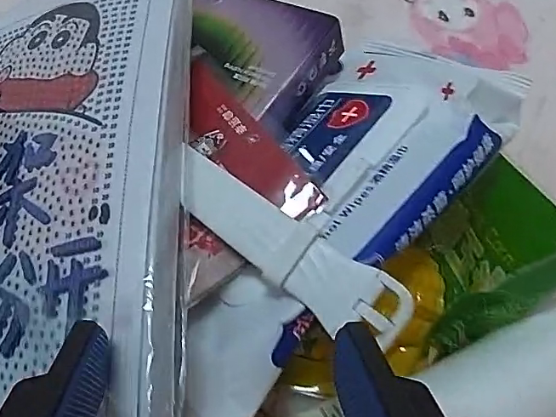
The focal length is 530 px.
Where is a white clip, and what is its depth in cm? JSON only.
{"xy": [290, 253], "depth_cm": 13.9}
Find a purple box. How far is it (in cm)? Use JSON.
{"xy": [275, 49], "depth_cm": 18.5}
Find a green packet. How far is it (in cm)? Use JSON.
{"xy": [502, 245], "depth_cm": 14.8}
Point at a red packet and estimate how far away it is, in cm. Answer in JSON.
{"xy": [224, 130], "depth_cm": 16.6}
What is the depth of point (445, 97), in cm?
16.2
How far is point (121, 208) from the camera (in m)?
0.139
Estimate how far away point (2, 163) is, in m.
0.160
